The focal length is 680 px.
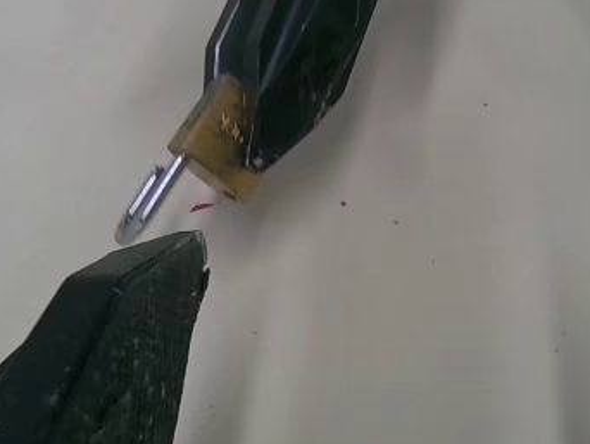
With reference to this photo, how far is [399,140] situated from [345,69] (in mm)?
49

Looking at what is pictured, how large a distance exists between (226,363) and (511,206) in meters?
0.088

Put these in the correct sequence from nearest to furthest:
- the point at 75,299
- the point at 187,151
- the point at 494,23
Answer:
1. the point at 75,299
2. the point at 187,151
3. the point at 494,23

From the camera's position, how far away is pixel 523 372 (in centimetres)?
15.7

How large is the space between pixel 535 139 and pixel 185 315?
5.52 inches

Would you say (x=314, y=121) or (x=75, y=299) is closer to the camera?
(x=75, y=299)

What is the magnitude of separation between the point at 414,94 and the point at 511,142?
0.038 m

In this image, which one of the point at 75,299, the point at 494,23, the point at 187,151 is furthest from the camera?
the point at 494,23

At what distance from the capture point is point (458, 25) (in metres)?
0.240

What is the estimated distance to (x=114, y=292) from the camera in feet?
0.253

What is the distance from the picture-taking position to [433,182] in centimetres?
19.7

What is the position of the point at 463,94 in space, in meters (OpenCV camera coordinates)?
(0.055, -0.042, 0.217)

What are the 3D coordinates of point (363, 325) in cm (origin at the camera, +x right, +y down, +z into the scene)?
(1.7, 2.6, 17.2)

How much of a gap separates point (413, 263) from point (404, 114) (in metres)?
0.058

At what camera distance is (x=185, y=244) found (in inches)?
3.93

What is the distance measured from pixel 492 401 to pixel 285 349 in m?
0.052

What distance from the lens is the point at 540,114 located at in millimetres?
206

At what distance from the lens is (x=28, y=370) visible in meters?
0.068

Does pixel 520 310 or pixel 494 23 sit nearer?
pixel 520 310

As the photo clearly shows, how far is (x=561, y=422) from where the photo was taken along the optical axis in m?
0.148

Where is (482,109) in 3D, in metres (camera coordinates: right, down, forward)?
(0.060, -0.036, 0.212)

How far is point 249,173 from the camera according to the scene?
0.166 m
